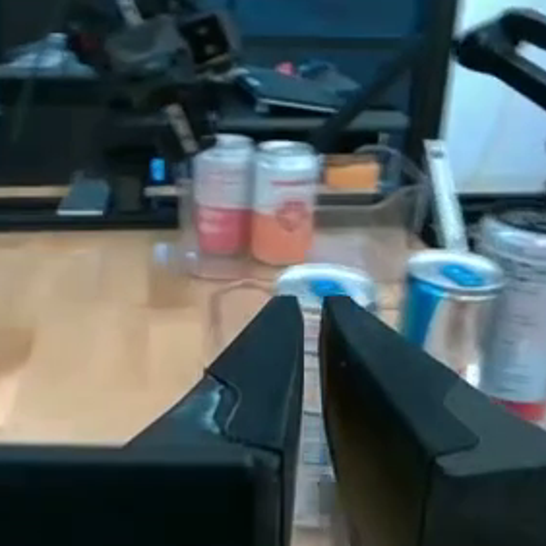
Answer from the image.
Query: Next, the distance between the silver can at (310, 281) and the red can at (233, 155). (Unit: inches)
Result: 14.2
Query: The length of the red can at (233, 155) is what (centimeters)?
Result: 13.3
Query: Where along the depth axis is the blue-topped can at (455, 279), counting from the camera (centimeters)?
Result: 34.2
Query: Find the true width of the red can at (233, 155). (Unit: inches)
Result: 2.4
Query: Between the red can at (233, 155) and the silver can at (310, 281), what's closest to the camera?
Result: silver can
